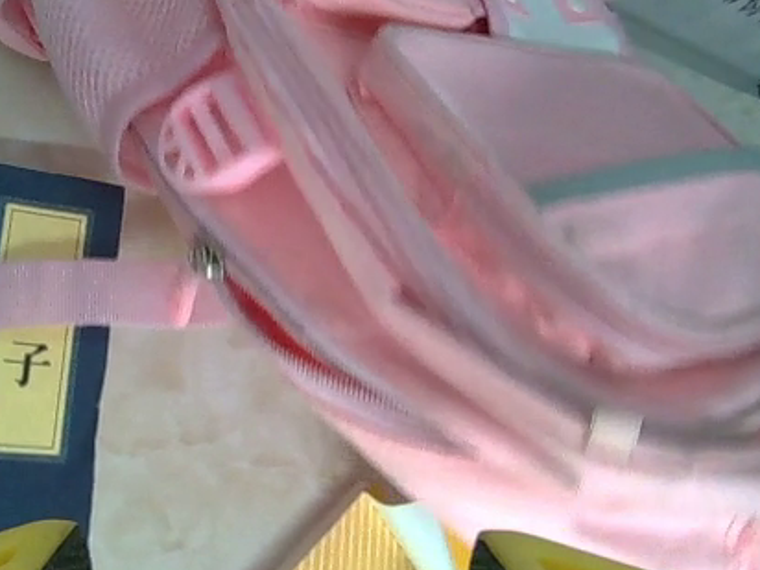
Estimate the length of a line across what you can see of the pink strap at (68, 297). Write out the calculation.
Physical span ≈ 2.5 cm
Edge pixels: (68, 261), (69, 326)
Span in pixels = √((69 - 68)² + (326 - 261)²) = 65 px
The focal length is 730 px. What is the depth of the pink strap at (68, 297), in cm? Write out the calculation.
Distance from the camera = focal length × physical span / span in pixels = 730 × 2.5 / 65 = 28.1 cm
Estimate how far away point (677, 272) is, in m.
0.222
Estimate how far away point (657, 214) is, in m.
0.227
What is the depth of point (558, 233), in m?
0.204
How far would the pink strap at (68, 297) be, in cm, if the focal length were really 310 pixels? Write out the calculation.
Distance from the camera = focal length × physical span / span in pixels = 310 × 2.5 / 65 = 11.9 cm
